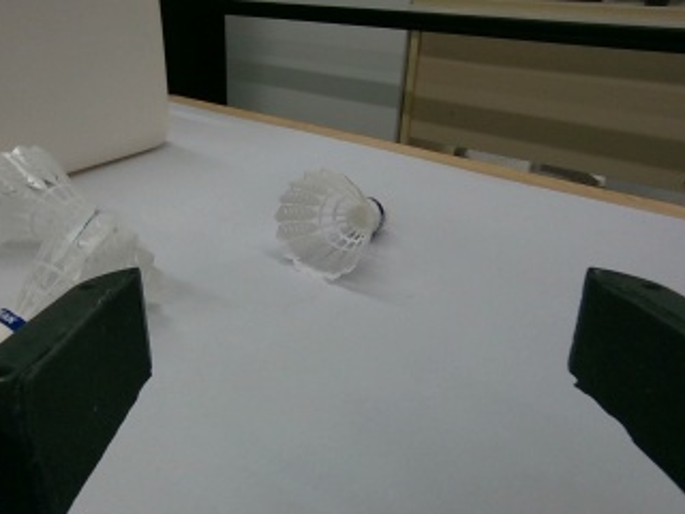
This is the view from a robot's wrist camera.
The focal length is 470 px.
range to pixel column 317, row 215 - 0.280 metres
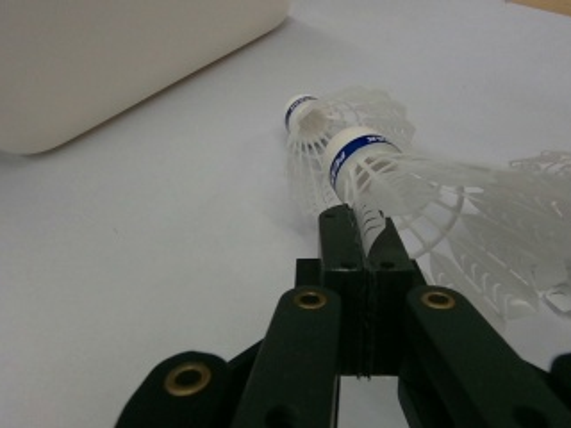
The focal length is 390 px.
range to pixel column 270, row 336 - 0.063 metres
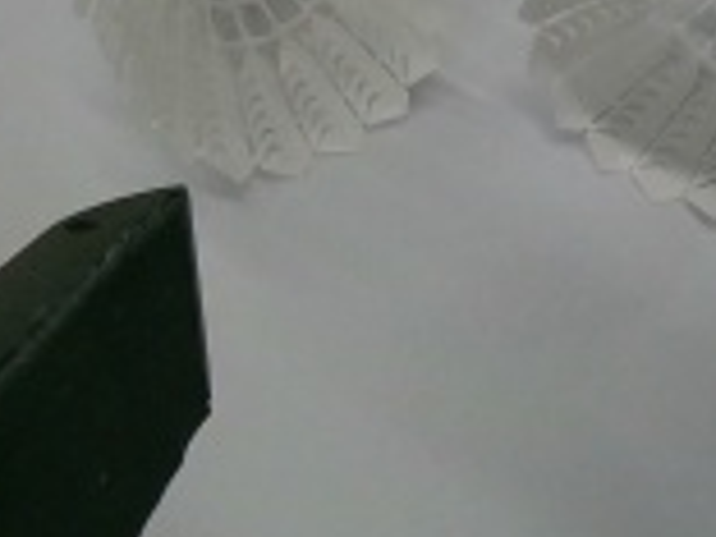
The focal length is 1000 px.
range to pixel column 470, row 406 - 0.177 metres
